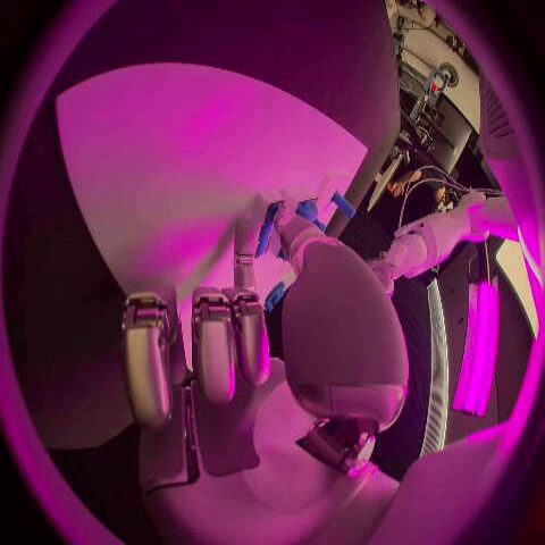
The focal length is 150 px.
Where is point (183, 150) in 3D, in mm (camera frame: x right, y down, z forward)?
(-43, -49, 61)

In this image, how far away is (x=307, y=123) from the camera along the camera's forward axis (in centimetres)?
10.5

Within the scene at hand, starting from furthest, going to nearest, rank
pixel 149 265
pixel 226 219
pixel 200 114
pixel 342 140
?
pixel 342 140 > pixel 226 219 > pixel 149 265 > pixel 200 114

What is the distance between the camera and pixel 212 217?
0.102 meters

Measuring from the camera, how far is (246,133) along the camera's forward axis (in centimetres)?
8.0

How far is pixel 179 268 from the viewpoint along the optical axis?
0.347ft

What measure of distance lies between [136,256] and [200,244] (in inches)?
1.85

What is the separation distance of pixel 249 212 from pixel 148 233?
0.265ft

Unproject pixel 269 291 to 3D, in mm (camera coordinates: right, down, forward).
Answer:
(1, 36, 340)

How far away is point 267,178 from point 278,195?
0.017 metres

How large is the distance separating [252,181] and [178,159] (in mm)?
58

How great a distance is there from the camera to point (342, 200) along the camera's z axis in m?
0.224

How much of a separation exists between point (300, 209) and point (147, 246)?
0.127 m

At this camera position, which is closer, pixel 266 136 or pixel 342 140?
pixel 266 136

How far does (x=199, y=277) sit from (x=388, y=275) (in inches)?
16.98

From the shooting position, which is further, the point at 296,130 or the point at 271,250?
the point at 271,250

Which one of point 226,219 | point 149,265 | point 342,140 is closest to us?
point 149,265

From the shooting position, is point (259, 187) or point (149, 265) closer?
point (149, 265)

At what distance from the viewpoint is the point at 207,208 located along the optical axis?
9.4 centimetres

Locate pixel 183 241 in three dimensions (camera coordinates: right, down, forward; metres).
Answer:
(-0.059, -0.016, 0.095)

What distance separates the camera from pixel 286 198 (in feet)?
0.439

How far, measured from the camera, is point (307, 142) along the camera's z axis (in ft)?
0.395

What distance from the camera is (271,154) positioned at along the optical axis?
0.104 metres
